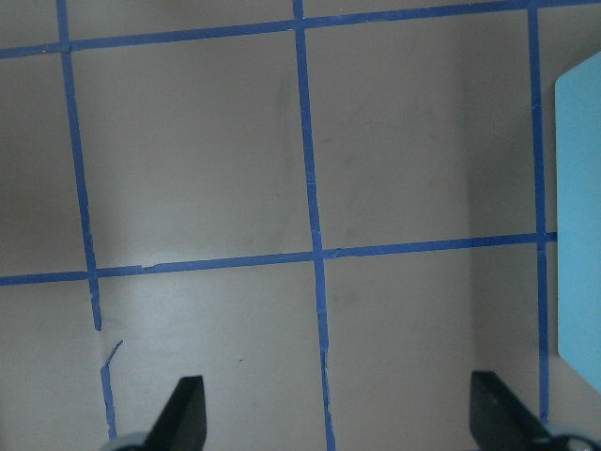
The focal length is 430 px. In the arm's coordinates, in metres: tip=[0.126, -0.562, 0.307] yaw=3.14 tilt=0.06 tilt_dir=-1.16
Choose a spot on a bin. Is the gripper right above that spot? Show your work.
Bin: pixel (580, 216)
Spot straight below the gripper: (321, 267)
Offset right in the image ≈ 0.249 m
Offset up in the image ≈ 0.053 m
Image right, in the arm's axes = (cos(yaw), sin(yaw)) = (cos(3.14), sin(3.14)) = (-1.000, 0.002)
Image up, in the arm's axes = (-sin(yaw), cos(yaw)) = (-0.002, -1.000)
Move = offset right × image right + offset up × image up = 0.249 × (-1.000, 0.002) + 0.053 × (-0.002, -1.000) = (-0.249, -0.053) m
Target = tip + move = (0.126, -0.562) + (-0.249, -0.053) = (-0.123, -0.615) m
Distance to move = √((-0.249)² + (-0.053)²) = 0.255 m
Lined up (within 0.02 m)? 0.255 ≥ 0.02, so no
